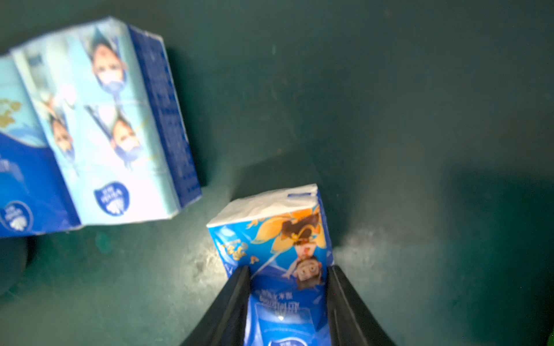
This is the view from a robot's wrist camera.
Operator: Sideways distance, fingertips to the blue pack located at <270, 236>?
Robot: 0.4 cm left
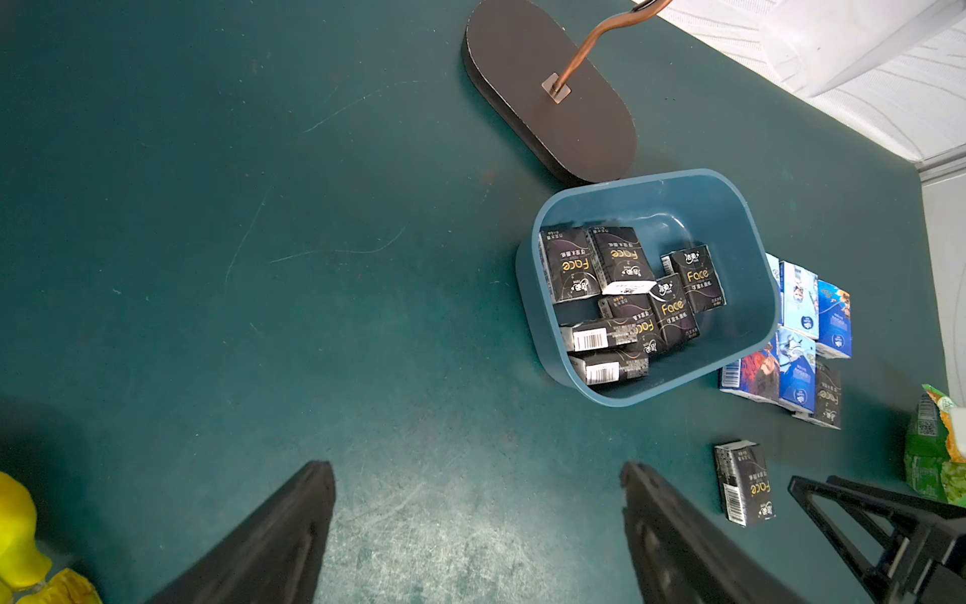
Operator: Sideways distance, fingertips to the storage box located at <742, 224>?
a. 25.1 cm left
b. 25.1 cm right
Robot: b.
